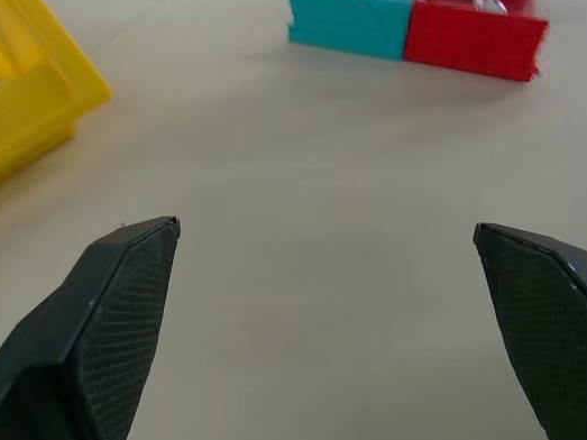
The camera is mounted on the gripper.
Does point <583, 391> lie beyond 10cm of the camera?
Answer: no
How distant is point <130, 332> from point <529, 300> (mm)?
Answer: approximately 69mm
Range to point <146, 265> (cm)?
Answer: approximately 7.9cm
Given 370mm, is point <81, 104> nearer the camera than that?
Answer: yes
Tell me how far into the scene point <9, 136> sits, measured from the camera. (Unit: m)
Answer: approximately 0.197m
